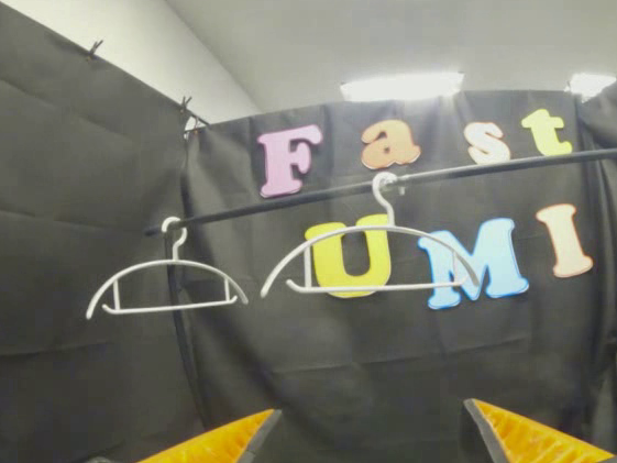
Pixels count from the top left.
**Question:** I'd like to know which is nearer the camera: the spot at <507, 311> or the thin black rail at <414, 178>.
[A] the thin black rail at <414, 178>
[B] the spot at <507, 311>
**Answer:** A

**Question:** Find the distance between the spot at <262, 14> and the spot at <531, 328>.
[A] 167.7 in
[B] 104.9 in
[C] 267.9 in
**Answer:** B

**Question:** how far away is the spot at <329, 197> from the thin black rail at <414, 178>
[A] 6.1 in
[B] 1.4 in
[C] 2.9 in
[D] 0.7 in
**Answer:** A

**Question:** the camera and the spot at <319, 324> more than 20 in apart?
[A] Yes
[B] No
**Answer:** A

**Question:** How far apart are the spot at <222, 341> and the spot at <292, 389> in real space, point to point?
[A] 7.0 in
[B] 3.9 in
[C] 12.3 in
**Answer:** C

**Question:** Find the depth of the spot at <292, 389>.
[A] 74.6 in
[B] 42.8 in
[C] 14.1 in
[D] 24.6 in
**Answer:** B

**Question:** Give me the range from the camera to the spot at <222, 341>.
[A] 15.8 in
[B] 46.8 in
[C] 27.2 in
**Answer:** B

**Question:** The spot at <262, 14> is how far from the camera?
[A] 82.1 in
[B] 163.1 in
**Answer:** A

